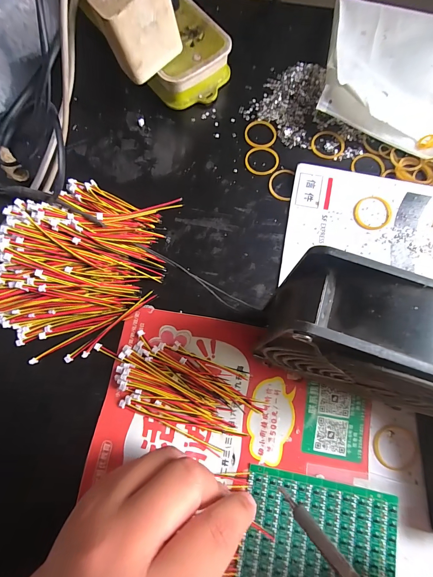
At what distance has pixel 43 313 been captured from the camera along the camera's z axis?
22.4cm

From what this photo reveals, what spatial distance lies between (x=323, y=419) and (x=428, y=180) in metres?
0.230

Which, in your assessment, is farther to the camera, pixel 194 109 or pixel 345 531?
pixel 194 109

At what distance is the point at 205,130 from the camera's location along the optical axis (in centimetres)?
27.2

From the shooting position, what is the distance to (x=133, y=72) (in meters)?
0.238

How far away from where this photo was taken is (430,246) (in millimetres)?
247

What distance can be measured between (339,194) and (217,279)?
133mm

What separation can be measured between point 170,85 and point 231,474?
12.74 inches

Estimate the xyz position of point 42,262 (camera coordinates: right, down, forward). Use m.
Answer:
(-0.131, -0.020, 0.214)

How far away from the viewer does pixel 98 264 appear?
224mm

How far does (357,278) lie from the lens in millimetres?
128

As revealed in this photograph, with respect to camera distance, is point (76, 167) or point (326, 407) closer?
point (326, 407)

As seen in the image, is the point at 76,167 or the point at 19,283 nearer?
the point at 19,283

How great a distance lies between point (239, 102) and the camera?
280 mm

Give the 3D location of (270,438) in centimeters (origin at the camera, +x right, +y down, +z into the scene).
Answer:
(3.9, 11.0, 20.8)

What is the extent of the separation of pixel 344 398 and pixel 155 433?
0.143 meters

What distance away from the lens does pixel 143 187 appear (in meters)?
0.258

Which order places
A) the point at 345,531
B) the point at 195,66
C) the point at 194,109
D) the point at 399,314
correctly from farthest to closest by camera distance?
the point at 194,109, the point at 195,66, the point at 345,531, the point at 399,314

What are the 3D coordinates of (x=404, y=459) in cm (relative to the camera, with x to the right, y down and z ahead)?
(13.8, 12.6, 21.0)

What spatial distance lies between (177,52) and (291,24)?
150mm

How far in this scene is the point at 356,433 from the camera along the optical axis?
0.692 ft

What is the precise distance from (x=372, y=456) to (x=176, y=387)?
0.500ft

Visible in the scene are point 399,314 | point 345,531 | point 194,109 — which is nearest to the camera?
point 399,314
